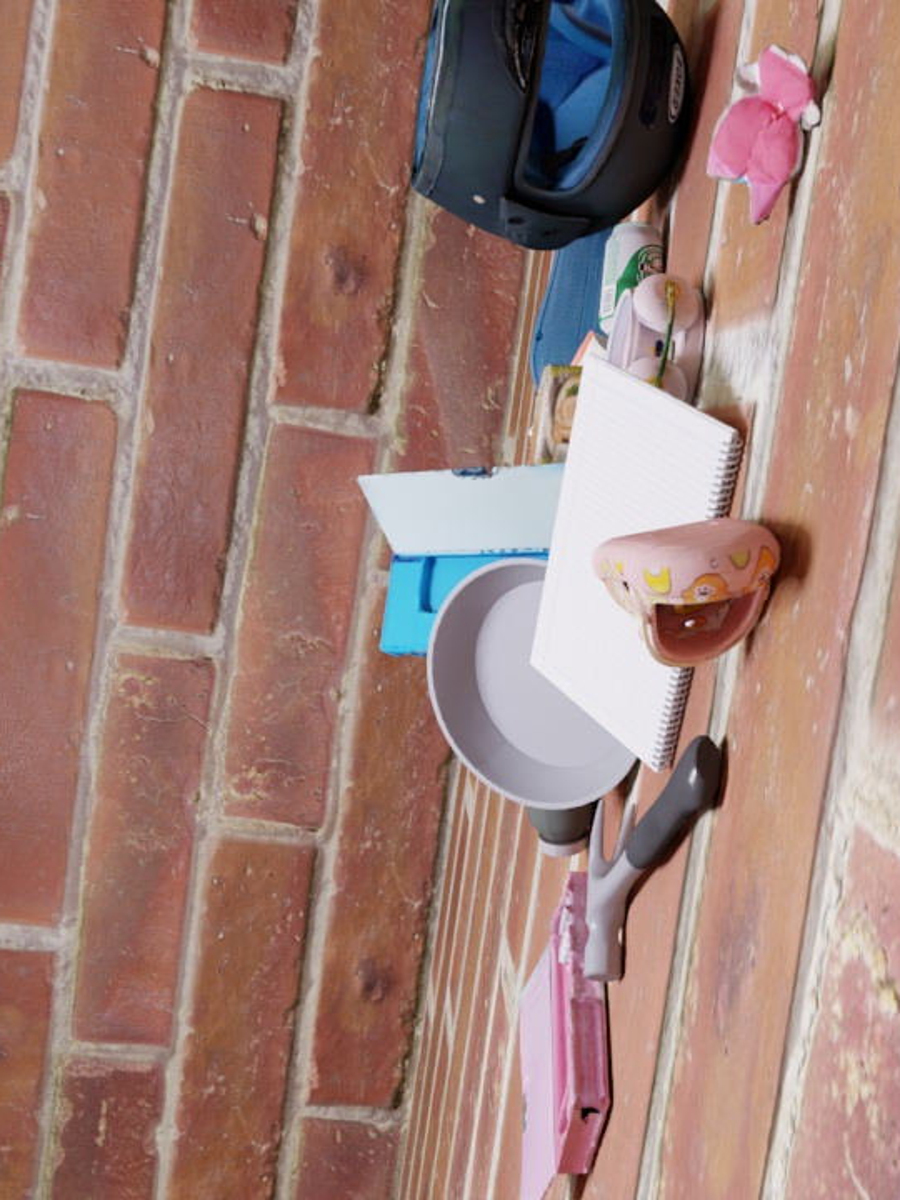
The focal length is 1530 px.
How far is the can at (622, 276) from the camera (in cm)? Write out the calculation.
Opposite edges: (619, 223), (602, 344)
True size ≈ 10.9 cm
Apparent size = √((619 − 602)² + (344 − 223)²) = 122 px
Distance from the camera = focal length × true size ÷ apparent size = 1530 × 10.9 ÷ 122 = 136.7 cm
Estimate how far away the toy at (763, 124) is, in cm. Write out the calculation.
Opposite edges: (814, 80), (750, 221)
True size ≈ 9.2 cm
Apparent size = √((814 − 750)² + (221 − 80)²) = 155 px
Distance from the camera = focal length × true size ÷ apparent size = 1530 × 9.2 ÷ 155 = 90.8 cm
